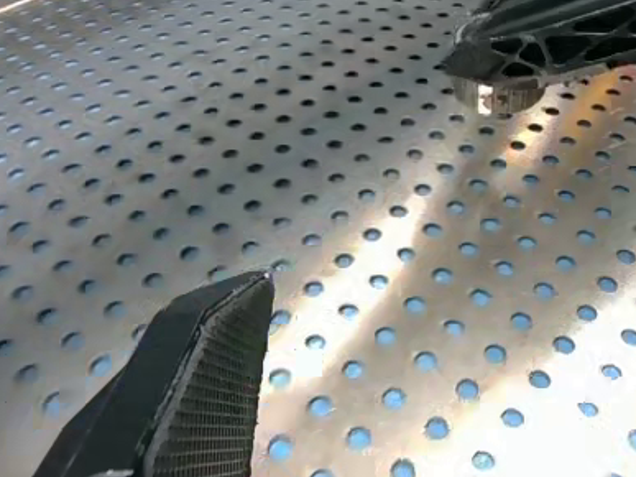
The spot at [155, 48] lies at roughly 0.328 metres from the camera.
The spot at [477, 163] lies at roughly 0.253 metres from the camera.
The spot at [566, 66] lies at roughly 0.184 metres from the camera.
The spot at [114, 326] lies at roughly 0.220 metres from the camera.
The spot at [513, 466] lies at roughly 0.173 metres from the camera.
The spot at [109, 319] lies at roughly 0.222 metres from the camera.
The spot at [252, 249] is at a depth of 0.239 metres.
